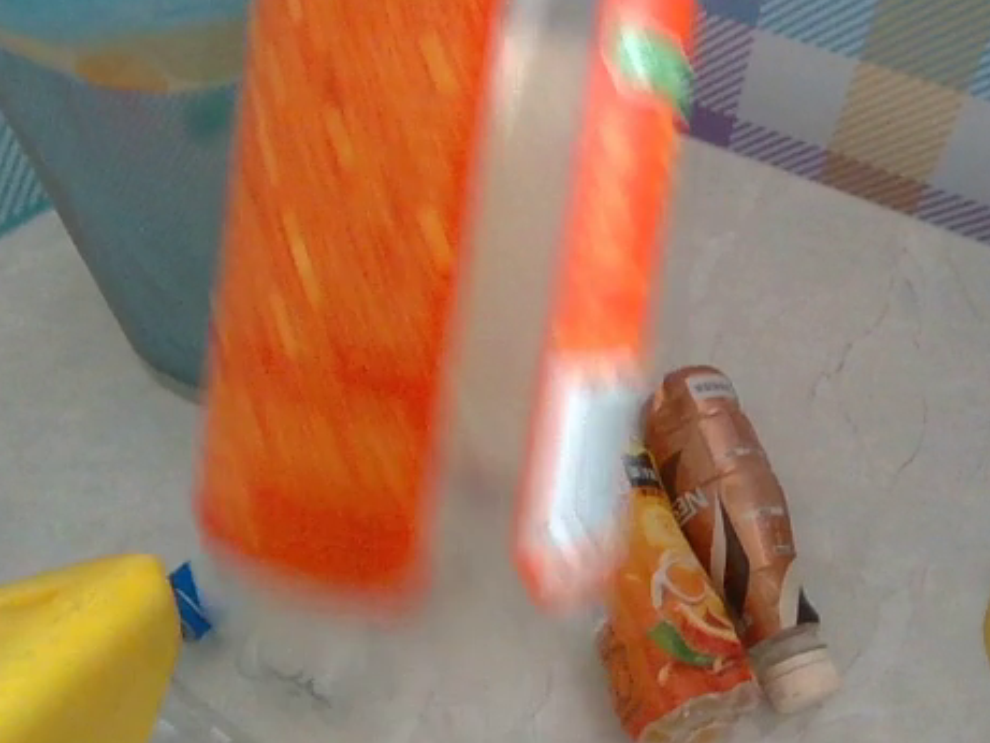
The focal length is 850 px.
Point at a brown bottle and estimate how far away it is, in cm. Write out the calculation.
Location: (726, 494)
Edges: (670, 376), (821, 701)
Apparent size = sqrt((821 - 670)**2 + (701 - 376)**2) = 358 px
Physical size ~ 16.4 cm
Depth = focal length * physical size / apparent size = 850 * 16.4 / 358 = 38.9 cm
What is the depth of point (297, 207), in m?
0.092
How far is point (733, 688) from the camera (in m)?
0.335
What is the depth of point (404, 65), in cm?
8.8
